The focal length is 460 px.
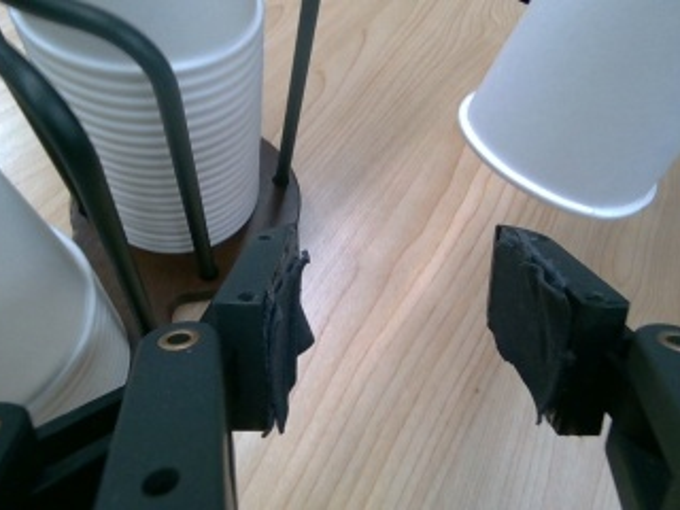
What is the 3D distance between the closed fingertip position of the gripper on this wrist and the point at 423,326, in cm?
11.6

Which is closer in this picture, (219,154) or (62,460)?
(62,460)

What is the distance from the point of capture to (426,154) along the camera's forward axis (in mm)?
288

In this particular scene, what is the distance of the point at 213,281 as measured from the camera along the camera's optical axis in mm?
204

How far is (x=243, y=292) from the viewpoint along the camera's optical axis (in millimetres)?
77

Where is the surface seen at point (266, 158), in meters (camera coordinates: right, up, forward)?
(-0.039, 0.052, 0.249)

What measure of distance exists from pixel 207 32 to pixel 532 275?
0.112m

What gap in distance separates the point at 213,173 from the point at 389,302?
0.339 ft

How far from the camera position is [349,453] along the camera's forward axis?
0.186 m

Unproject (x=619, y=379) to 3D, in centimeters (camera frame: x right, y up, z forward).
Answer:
(4.5, -2.0, 7.2)

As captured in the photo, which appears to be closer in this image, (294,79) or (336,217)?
(294,79)

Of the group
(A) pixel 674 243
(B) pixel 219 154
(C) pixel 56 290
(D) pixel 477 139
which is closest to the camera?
(C) pixel 56 290

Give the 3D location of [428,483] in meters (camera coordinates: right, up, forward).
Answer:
(0.036, -0.092, 0.185)

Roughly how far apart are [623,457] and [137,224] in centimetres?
18.2

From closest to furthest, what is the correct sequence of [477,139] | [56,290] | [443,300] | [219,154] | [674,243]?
[56,290] → [477,139] → [219,154] → [443,300] → [674,243]

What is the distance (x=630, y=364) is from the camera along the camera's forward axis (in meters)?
0.069

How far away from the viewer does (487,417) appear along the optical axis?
0.203m

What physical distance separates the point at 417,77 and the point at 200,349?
30.6cm

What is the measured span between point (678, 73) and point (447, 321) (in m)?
0.142

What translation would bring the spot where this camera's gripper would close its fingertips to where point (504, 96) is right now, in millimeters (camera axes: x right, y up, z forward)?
(38, 56, 27)

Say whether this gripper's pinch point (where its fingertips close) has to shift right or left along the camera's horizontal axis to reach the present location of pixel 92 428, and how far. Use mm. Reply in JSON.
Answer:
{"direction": "left", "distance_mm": 48}

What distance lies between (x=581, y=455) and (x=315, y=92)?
25.2 cm

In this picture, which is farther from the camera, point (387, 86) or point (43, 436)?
point (387, 86)

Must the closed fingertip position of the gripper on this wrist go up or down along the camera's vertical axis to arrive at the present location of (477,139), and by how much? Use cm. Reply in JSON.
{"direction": "up", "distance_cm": 4.6}

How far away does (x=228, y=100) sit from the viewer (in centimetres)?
15.7

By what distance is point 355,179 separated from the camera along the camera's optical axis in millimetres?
266

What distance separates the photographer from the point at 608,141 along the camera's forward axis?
0.125 m
